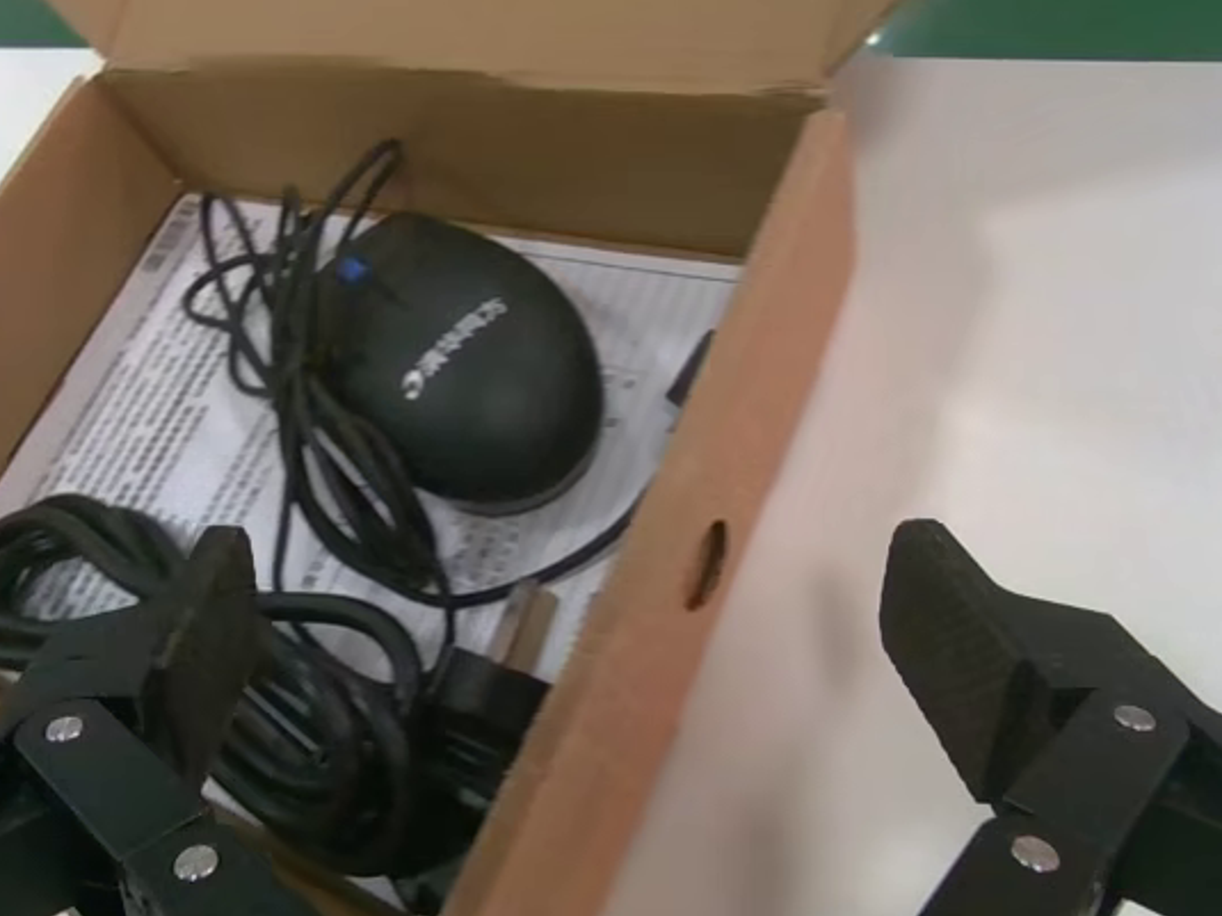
Query: Estimate the black mouse's real width, not how big it looks in the image. (Unit: inches) Leave out the unit.
Result: 2.0
